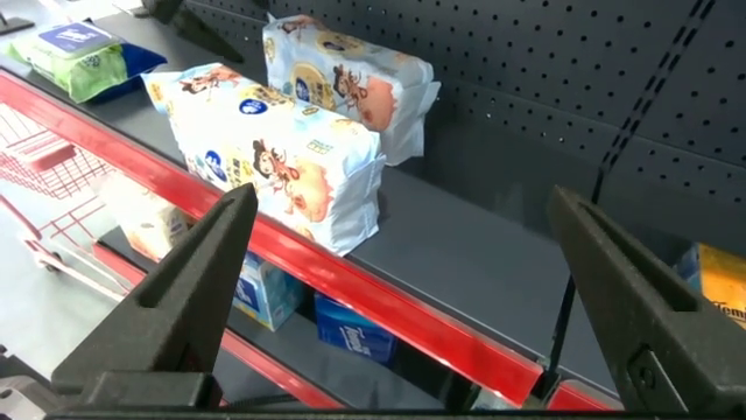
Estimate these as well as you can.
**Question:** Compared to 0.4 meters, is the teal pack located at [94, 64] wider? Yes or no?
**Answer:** No

